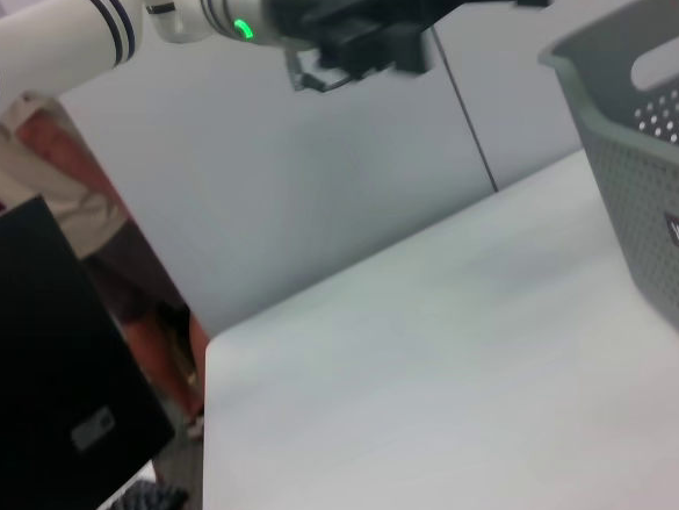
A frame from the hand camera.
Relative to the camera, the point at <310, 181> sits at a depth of 80.8cm.
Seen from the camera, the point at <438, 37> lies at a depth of 76.4cm.
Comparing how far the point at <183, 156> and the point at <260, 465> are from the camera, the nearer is the point at <260, 465>.
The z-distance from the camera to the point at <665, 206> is 38.5cm.
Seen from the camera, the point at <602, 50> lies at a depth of 50.1cm.
